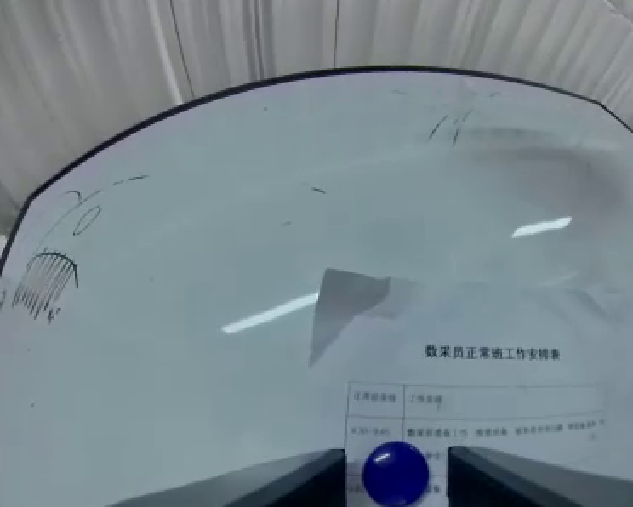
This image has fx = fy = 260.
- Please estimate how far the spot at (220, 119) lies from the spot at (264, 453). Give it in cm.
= 30.2
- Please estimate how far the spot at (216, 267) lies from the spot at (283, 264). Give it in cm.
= 4.4
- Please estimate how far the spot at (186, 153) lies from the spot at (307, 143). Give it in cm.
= 11.7
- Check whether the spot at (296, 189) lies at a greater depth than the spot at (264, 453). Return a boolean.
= True
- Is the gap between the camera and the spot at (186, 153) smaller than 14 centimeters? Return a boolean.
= False
